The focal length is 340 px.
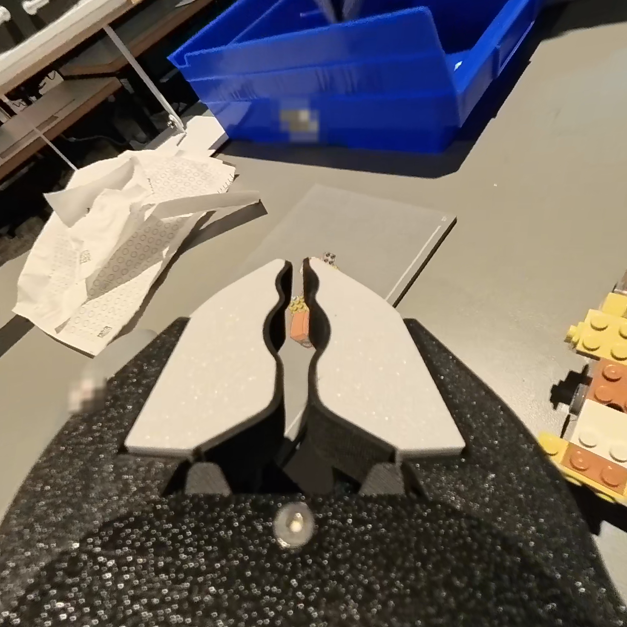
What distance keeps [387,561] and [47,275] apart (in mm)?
403

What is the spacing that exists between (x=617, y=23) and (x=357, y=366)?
401 millimetres

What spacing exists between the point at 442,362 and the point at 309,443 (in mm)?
120

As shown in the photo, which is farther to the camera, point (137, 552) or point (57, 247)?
point (57, 247)

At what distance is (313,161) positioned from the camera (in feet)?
1.059

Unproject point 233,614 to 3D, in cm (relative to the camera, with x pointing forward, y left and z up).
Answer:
(4.3, 1.0, -3.6)

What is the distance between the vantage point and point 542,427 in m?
0.155

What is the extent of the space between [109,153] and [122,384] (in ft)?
6.867

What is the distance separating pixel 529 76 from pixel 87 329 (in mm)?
428

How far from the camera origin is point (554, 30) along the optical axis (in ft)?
0.996

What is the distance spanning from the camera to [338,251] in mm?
245

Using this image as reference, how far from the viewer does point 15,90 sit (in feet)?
7.864

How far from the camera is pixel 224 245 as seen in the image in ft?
0.984

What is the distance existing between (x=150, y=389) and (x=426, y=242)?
0.194 metres

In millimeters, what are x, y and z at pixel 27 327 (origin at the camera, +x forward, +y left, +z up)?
(336, 290, -13)

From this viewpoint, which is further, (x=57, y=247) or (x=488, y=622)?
(x=57, y=247)

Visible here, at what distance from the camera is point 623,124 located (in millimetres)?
224

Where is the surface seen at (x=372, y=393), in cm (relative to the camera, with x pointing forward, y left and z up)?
(7.5, -1.2, -1.7)

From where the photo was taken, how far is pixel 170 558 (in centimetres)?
4.7

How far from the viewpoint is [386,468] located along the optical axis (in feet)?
0.202
